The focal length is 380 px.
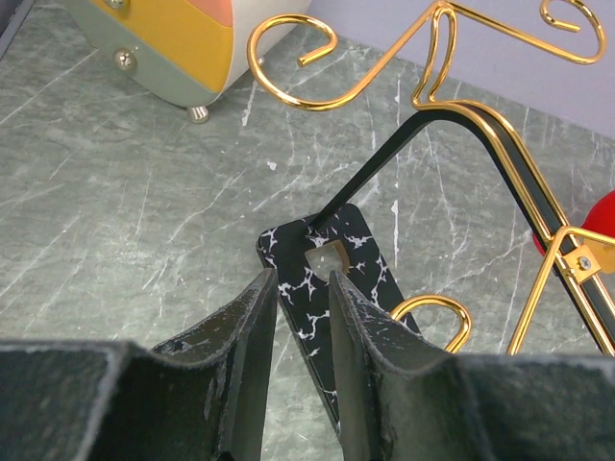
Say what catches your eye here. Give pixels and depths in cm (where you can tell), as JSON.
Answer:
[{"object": "rack", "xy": [336, 264]}, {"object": "drum", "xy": [183, 38], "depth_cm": 34.1}]

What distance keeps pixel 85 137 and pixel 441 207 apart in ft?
1.533

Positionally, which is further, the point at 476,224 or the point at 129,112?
the point at 476,224

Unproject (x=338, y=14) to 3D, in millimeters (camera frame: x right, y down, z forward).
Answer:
(50, -337, 576)

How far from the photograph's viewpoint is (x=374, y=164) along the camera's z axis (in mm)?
308

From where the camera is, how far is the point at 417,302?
0.156 meters

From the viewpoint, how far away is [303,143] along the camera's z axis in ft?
1.662

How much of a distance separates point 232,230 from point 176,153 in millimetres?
115

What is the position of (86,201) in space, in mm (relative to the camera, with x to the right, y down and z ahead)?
(-234, -34, 395)

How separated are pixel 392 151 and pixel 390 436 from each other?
0.818 ft

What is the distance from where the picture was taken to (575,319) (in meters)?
0.553

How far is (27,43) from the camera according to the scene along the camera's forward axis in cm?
43.4

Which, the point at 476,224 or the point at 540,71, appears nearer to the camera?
the point at 476,224

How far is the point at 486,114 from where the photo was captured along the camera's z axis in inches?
8.39

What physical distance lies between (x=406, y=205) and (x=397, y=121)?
0.140 metres

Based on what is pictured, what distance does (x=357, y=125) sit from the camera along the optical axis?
1.797ft

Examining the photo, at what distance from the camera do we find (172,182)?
17.00 inches

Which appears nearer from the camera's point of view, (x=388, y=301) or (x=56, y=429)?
(x=56, y=429)
